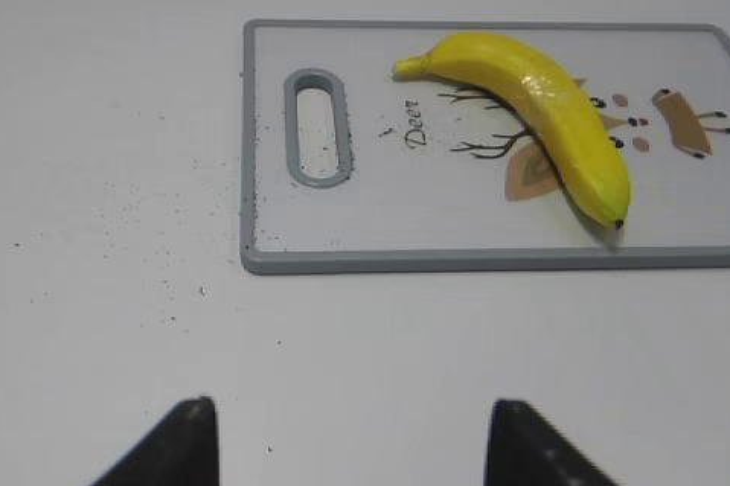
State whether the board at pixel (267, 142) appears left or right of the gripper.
left

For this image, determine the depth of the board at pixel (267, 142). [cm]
47.1 centimeters

